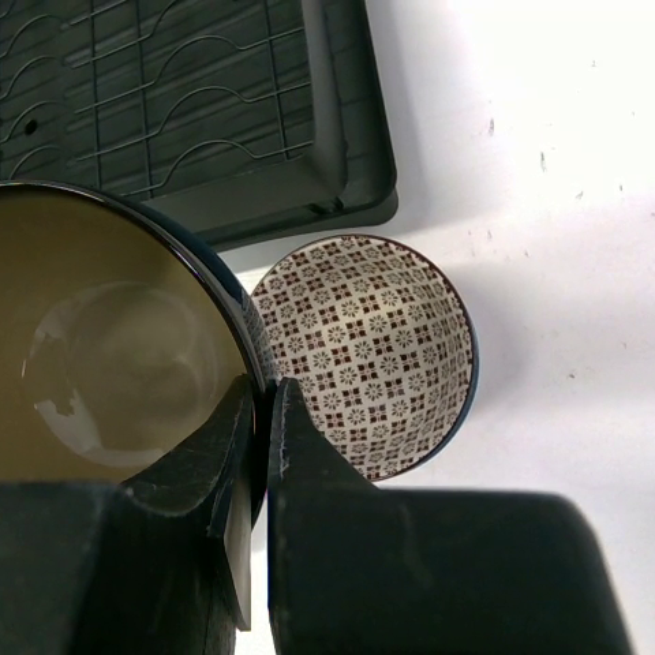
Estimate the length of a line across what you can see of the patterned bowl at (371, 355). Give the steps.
Real size ≈ 11.2 cm
Edges: (310, 244), (443, 443)
Size in pixels = √((443 − 310)² + (443 − 244)²) = 239 px
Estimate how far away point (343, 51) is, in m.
0.32
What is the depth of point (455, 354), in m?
0.25
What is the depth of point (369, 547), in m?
0.03
